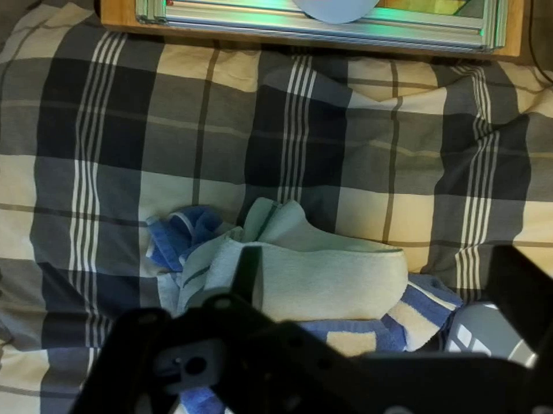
Operator: Point to any towel.
Robot: column 352, row 339
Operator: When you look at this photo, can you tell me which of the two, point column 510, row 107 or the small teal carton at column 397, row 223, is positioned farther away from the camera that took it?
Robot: small teal carton not found
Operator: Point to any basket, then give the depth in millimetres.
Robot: not visible
